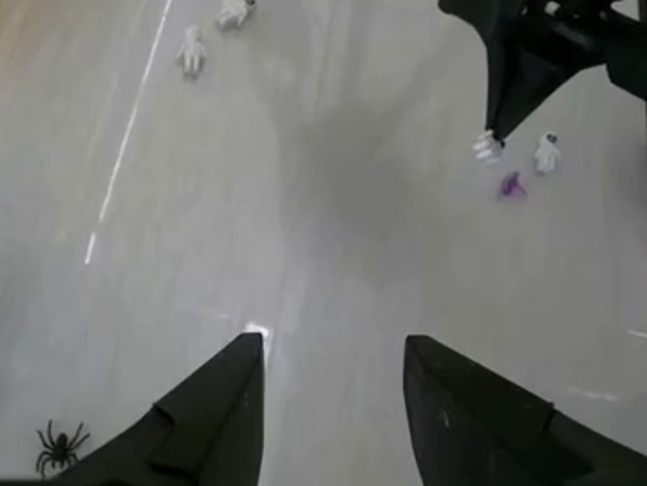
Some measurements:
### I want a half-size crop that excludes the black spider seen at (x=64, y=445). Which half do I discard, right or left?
left

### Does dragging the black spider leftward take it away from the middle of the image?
yes

